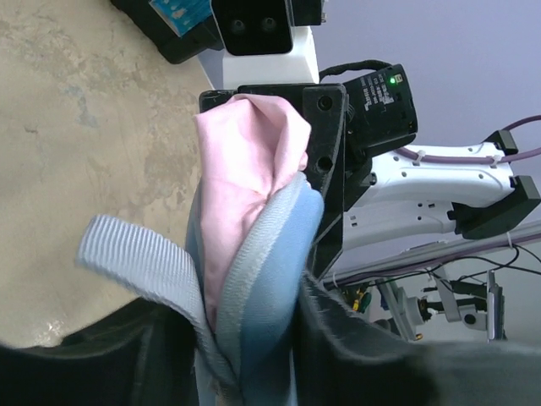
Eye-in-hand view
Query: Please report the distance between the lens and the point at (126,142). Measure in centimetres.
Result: 49.1 cm
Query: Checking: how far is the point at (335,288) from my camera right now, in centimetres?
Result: 96.1 cm
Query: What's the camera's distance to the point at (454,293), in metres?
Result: 0.864 m
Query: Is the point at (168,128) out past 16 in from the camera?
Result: yep
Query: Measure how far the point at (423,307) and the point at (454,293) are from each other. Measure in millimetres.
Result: 586 mm
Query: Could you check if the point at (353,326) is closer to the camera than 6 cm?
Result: nope
